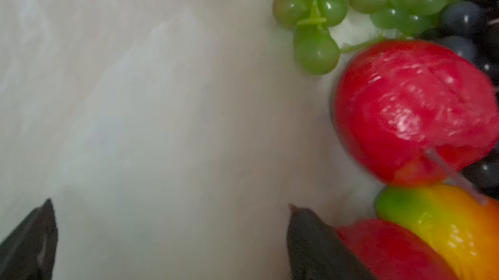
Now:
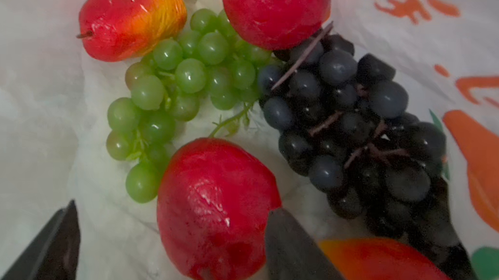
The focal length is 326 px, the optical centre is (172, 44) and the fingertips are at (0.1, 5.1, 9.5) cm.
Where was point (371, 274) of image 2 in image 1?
out of view
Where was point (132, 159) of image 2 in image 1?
[302, 25]
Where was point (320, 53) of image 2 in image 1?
out of view
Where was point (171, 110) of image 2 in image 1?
out of view
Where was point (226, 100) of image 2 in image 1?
[393, 18]
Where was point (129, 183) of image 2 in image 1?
[296, 44]
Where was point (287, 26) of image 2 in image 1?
out of view
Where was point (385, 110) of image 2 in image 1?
out of view
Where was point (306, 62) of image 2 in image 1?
out of view
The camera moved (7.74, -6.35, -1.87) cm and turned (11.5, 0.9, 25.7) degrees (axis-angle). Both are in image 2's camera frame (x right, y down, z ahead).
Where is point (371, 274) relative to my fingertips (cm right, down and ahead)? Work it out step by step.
Match in image 1: out of view, so can't triangulate
Estimated depth ≈ 14.4 cm
Right of the camera ≈ 8.8 cm
Down from the camera ≈ 9.6 cm
Offset = (right, down, depth) − fingertips = (8.8, 9.6, 14.4) − (0.1, 5.1, 9.5) = (8.7, 4.5, 4.9) cm
Would the fingertips close on that exact spot? no
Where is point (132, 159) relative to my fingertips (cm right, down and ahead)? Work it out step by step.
Match in image 1: (302, 25)
Lens distortion: small
Corrected for the turn = (302, 25) rotated by (-11.5, -0.9, -25.7) degrees = (289, 36)
Shift in x = 289 − 132 = 157 px
Pixels from centre = 289 − 172 = 117 px
Depth = (focal length × move right − pixels from centre × move ahead) / shift = (326 × 7.74 − 117 × (-1.87)) / 157 = (2523.24 − (-218.79)) / 157 = 2742.03 / 157 = 17.5 cm
Right of the camera ≈ -2.2 cm
Down from the camera ≈ 5.8 cm
Offset = (right, down, depth) − fingertips = (-2.2, 5.8, 17.5) − (0.1, 5.1, 9.5) = (-2.3, 0.7, 8.0) cm
Would the fingertips close on that exact spot? no
